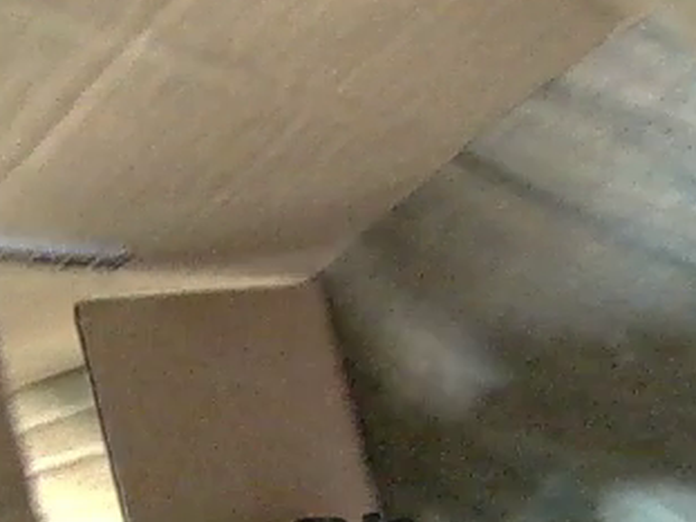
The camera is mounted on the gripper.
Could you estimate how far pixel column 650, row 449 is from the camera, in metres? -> 0.097 m or so.
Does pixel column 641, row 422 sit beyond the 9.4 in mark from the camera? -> No.
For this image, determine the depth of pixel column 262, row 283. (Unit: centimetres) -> It's roughly 11.6 cm from the lens.
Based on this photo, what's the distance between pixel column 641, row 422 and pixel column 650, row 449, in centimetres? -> Around 0.3 cm.
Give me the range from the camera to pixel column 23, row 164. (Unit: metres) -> The depth is 0.071 m.
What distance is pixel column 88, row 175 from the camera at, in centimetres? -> Looks like 7.7 cm.
